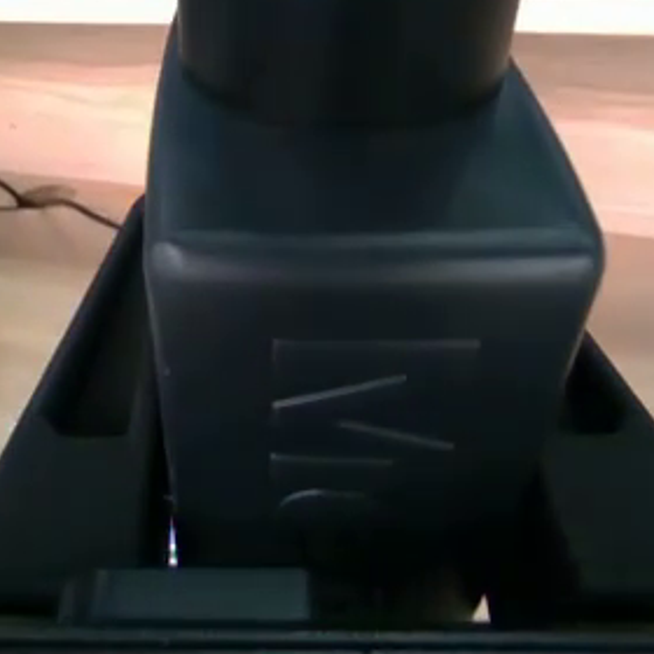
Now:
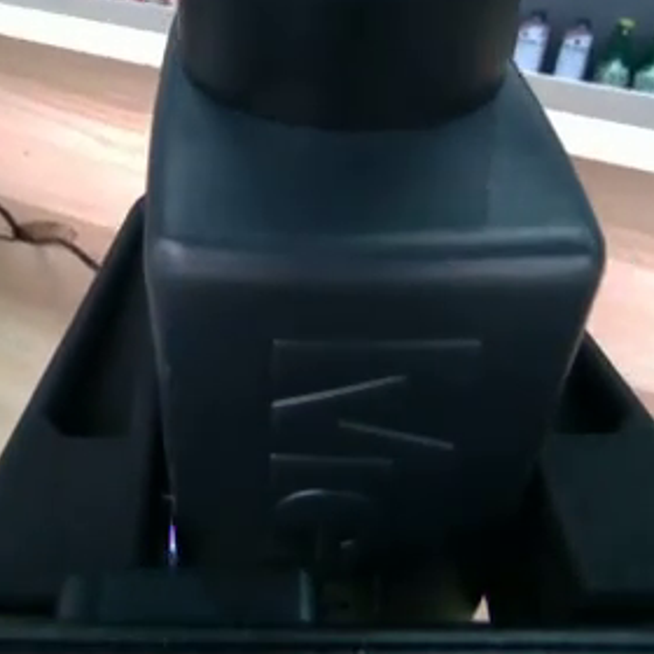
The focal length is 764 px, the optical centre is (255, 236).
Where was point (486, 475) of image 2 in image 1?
on the gripper
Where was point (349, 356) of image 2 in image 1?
on the gripper
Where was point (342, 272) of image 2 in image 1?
on the gripper
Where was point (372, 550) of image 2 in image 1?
on the gripper
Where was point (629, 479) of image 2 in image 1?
on the gripper
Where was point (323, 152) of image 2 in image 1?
on the gripper
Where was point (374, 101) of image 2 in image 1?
on the gripper
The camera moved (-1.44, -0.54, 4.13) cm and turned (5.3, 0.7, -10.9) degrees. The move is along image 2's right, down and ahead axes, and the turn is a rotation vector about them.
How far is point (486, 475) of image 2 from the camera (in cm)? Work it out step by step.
In image 1: it moves with the camera, so can't triangulate
Depth ≈ 7.3 cm
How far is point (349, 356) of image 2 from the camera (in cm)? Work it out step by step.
In image 1: it moves with the camera, so can't triangulate
Depth ≈ 6.4 cm
